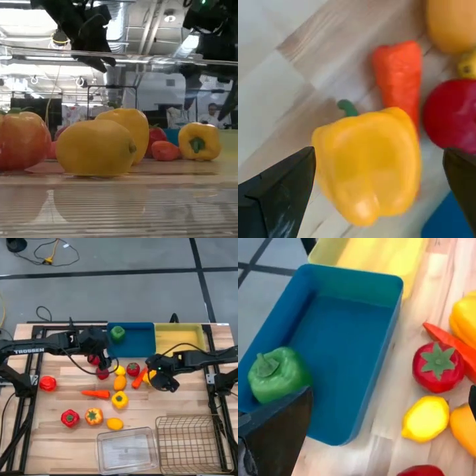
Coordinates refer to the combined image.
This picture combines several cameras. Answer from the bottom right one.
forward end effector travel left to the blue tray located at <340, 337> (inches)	10.4
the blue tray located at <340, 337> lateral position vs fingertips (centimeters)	left by 6.6
